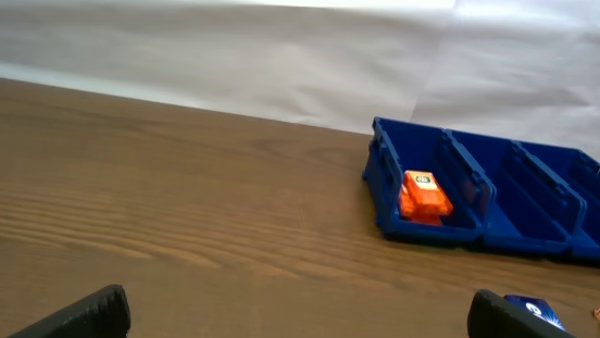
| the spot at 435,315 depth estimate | 31.0 centimetres |
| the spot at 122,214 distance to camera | 35.5 centimetres |
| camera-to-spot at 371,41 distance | 55.1 centimetres |
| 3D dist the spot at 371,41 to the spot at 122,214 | 42.7 centimetres |
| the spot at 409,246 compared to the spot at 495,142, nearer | the spot at 409,246 |
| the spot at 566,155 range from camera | 49.9 centimetres |
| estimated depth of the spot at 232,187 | 42.8 centimetres |
